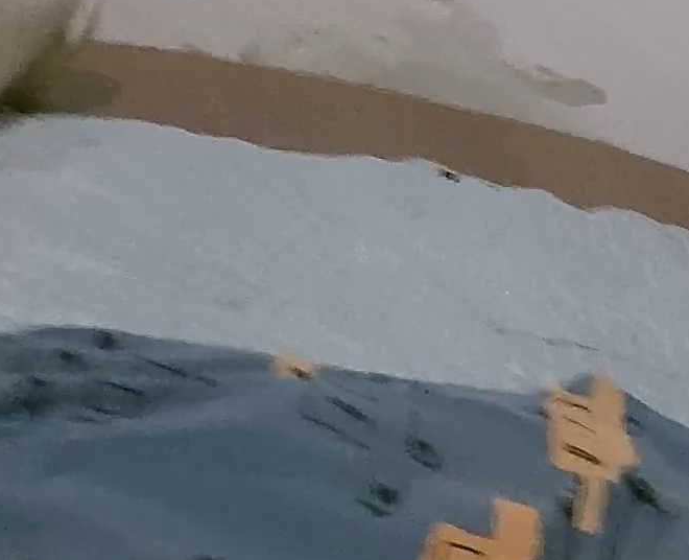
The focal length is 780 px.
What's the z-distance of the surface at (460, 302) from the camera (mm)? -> 446
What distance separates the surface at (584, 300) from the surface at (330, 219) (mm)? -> 180
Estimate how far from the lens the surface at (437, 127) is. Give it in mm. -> 1203
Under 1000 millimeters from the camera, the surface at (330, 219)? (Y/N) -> Y.
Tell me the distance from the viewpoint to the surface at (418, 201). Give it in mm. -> 605
